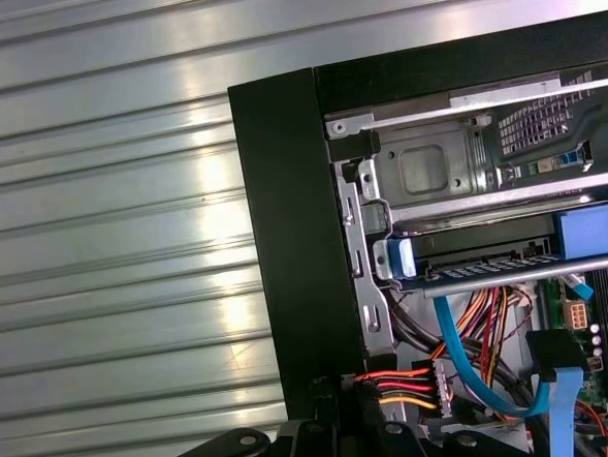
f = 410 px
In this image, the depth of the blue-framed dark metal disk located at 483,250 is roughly 18 cm.
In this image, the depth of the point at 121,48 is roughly 35 cm.
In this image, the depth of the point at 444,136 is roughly 33 cm.
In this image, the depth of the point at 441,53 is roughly 16 cm.
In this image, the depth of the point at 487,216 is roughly 18 cm.
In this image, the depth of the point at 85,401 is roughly 36 cm.
